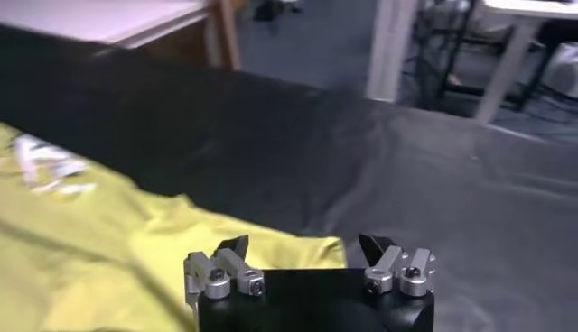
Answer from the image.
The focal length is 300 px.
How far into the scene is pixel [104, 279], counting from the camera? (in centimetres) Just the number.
28

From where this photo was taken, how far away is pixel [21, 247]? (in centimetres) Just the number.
30

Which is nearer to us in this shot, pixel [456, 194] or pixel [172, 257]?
pixel [172, 257]

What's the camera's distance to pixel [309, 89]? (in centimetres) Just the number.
53

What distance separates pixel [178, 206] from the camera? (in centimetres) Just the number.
34

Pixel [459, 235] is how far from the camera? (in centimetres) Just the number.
31

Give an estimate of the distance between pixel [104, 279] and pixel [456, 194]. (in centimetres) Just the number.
39

